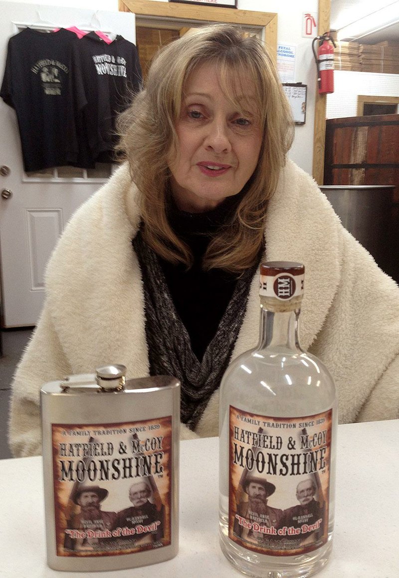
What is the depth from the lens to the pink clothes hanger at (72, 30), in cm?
300.2
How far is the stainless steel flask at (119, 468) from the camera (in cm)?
39.9
